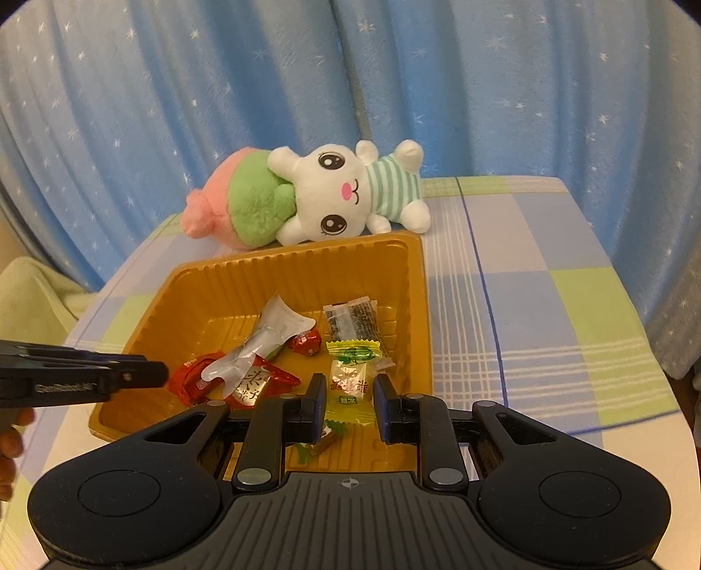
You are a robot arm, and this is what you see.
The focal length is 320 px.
[request] What distance separates the spot at column 373, row 129 from the camera? No need to be exact. Answer in a sentence.
[reply] It's 499 millimeters away.
[request] Is the camera closer to the spot at column 215, row 175 than to the spot at column 307, row 363? True or false?
[reply] False
[request] Is it the case that the spot at column 444, row 97 is closer to the camera than the spot at column 127, row 392? True or false?
[reply] False
